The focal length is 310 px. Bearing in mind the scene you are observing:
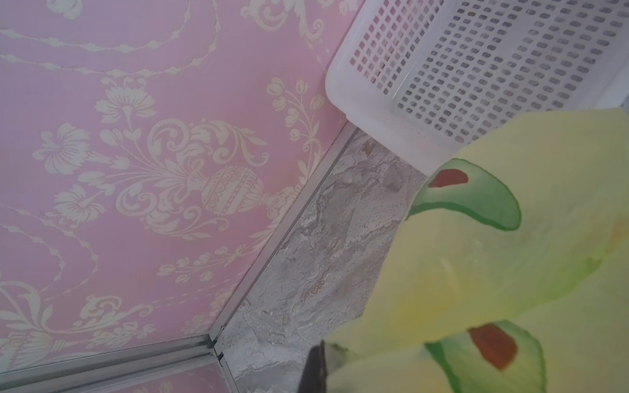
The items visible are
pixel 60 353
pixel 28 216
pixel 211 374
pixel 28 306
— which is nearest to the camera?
pixel 28 216

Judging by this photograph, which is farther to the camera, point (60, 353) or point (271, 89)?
point (60, 353)

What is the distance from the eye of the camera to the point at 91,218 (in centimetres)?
35.4

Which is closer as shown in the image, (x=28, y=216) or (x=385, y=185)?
(x=28, y=216)

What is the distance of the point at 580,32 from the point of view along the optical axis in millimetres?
303

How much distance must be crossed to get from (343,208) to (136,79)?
0.291m

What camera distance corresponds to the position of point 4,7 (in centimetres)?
22.4

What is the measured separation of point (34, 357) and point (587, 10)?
0.760 metres

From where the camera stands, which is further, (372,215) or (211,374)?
(211,374)

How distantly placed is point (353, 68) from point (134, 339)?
51.6 cm

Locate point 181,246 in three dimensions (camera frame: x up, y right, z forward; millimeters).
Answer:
(-66, -189, 454)

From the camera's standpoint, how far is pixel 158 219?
405 millimetres

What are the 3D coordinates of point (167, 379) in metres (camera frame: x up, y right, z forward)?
(-0.293, -0.251, 0.553)

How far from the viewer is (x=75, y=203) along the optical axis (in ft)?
1.098

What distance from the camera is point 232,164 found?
41.9 centimetres

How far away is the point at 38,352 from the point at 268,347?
0.298 m

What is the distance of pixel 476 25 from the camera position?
0.375 metres

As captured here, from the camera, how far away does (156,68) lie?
300 millimetres

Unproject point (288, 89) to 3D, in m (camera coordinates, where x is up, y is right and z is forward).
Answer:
(0.130, -0.032, 0.399)

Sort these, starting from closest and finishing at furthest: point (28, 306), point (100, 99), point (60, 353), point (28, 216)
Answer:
point (100, 99) → point (28, 216) → point (28, 306) → point (60, 353)

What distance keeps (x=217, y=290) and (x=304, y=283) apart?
7.31 inches

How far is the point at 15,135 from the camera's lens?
0.273 meters

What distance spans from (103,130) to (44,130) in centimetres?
4.3
